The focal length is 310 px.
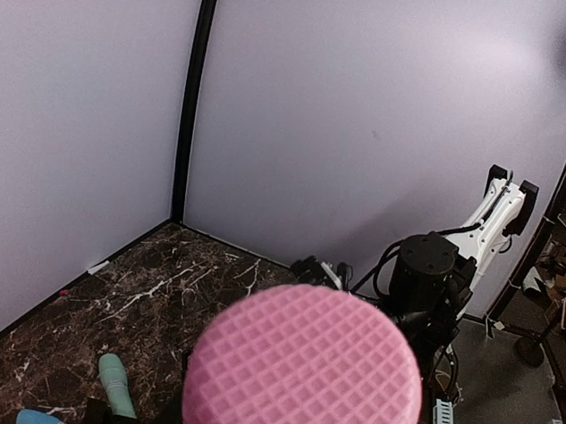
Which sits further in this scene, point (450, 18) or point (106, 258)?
point (106, 258)

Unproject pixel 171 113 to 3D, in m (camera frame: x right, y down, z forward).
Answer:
(-0.298, -0.264, 0.757)

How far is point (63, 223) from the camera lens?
1.694 ft

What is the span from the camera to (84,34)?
407 mm

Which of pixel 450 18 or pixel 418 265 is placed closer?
pixel 418 265

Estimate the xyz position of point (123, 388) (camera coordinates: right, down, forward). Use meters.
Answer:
(-0.235, 0.264, 0.361)

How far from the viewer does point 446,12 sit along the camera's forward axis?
0.522 meters

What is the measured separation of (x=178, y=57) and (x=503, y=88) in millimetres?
796

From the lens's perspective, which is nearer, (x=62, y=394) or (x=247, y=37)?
(x=62, y=394)

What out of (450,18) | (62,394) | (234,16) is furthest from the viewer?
(234,16)

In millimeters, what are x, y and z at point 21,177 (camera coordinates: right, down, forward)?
(-449, -61, 390)

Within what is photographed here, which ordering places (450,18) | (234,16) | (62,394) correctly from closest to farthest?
(62,394) → (450,18) → (234,16)

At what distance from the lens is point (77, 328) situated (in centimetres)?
46.0

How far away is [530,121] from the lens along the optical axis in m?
0.539

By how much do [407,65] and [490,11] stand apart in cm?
25.9

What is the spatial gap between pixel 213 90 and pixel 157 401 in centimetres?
81.7

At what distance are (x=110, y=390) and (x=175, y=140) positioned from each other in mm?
665

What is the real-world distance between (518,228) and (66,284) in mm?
914

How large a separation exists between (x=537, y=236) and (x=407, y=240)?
0.621 metres

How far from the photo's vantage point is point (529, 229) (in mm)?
622

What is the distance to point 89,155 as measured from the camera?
53.8 cm

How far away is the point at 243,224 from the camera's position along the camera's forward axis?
2.931 feet

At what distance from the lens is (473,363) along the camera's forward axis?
1.923ft
